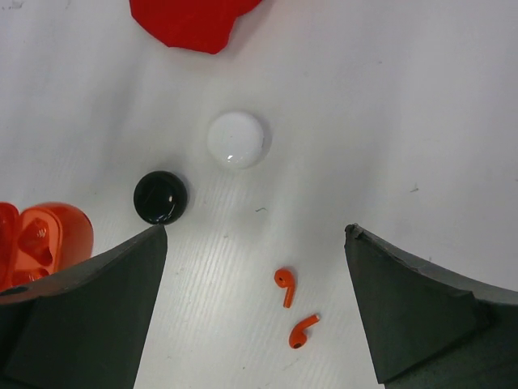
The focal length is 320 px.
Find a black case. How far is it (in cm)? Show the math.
Pixel: (160, 197)
Endpoints: (133, 198), (188, 198)
Span in the image = 188 − 133 = 55 px
Real span ≈ 4.9 cm
Distance = focal length × real span ÷ span in the image = 320 × 4.9 ÷ 55 = 28.5 cm
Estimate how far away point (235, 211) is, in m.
0.278
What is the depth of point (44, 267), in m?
0.138
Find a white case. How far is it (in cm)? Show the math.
Pixel: (236, 140)
Endpoints: (206, 140), (266, 140)
Span in the image = 266 − 206 = 60 px
Real span ≈ 5.1 cm
Distance = focal length × real span ÷ span in the image = 320 × 5.1 ÷ 60 = 27.2 cm
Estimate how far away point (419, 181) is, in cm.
24.8
